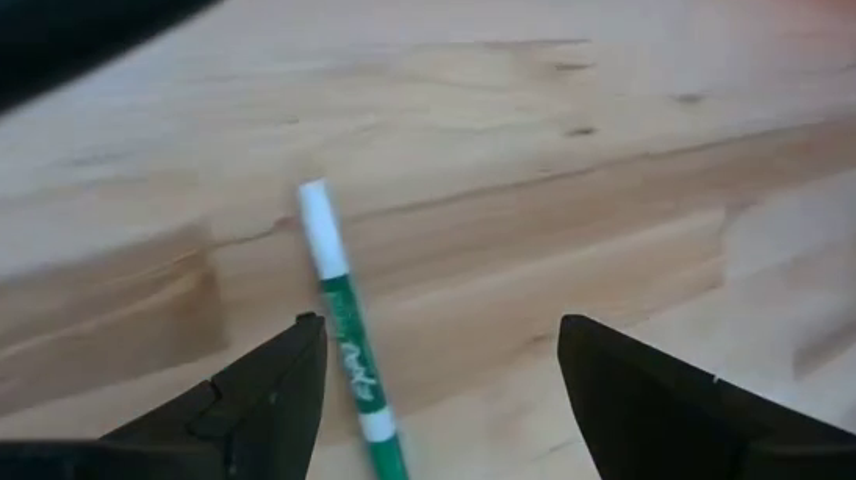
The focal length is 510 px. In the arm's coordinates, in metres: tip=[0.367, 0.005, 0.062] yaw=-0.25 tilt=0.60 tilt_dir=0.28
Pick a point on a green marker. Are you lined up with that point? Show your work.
Green marker: pixel (348, 347)
Going straight down, the gripper lands at: (336, 303)
Error right in the picture ≈ 0.005 m
Error up in the picture ≈ -0.015 m
Picture right, in the arm's axes = (cos(yaw), sin(yaw)) = (cos(-0.25), sin(-0.25)) = (0.969, -0.247)
Picture up, in the arm's axes = (-sin(yaw), cos(yaw)) = (0.247, 0.969)
Move = error right × picture right + error up × picture up = 0.005 × (0.969, -0.247) + (-0.015) × (0.247, 0.969) = (0.001, -0.016) m
New position = tip + move = (0.367, 0.005) + (0.001, -0.016) = (0.368, -0.011) m
Distance to move = √(0.001² + (-0.016)²) = 0.016 m
Lined up (within 0.02 m)? 0.016 < 0.02, so yes
